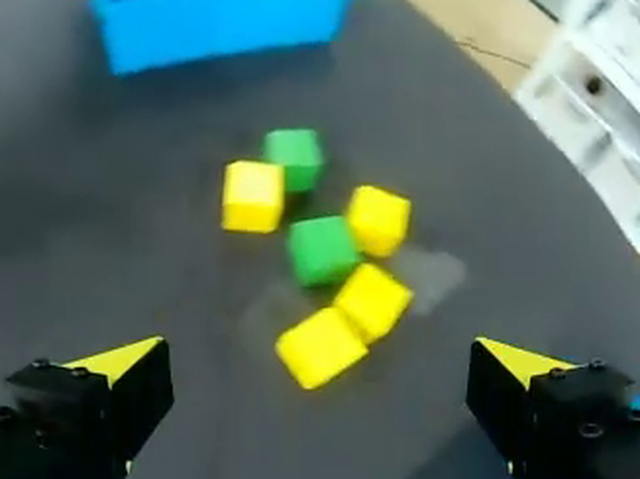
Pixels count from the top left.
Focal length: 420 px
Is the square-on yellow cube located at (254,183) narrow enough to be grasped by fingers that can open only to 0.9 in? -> No
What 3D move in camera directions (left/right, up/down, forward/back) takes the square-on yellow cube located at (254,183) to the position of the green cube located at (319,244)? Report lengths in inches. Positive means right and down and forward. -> [+1.5, +1.4, -0.4]
